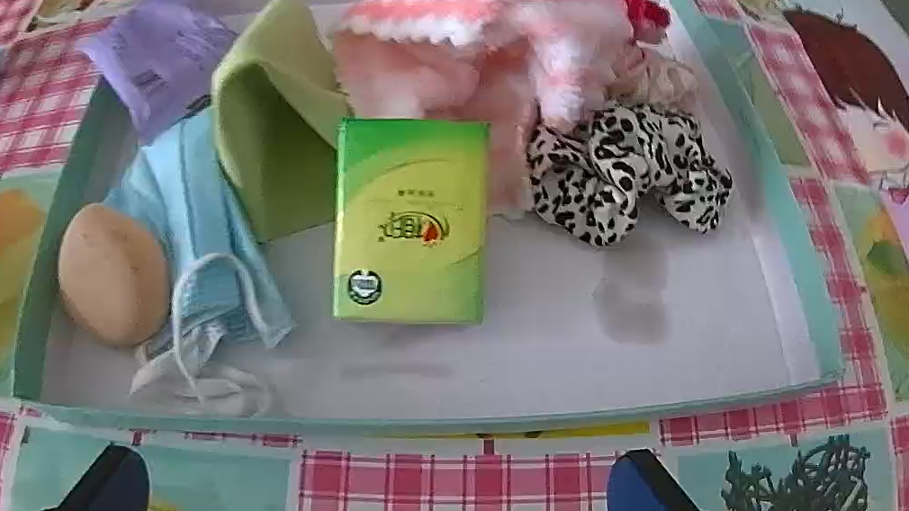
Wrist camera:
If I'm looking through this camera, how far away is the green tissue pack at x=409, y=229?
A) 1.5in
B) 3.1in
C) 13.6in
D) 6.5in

D) 6.5in

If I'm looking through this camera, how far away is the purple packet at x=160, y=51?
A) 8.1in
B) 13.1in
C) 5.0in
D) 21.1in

A) 8.1in

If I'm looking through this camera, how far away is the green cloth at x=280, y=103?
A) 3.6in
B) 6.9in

B) 6.9in

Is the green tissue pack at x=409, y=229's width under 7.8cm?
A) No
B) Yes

B) Yes

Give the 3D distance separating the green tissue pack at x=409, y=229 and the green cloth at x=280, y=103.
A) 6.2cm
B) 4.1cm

A) 6.2cm

